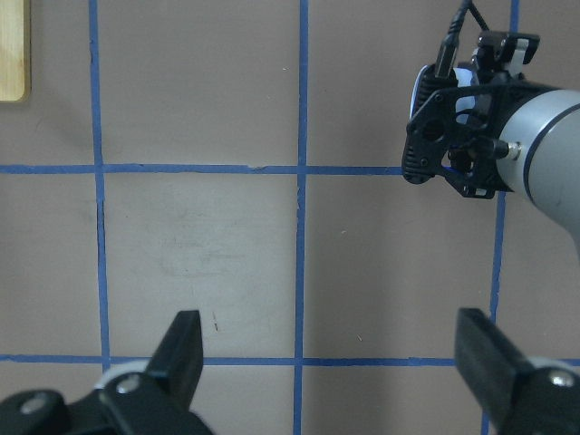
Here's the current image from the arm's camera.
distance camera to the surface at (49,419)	3.5 in
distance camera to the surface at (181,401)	4.6 in
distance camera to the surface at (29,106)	19.2 in
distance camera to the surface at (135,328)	20.4 in
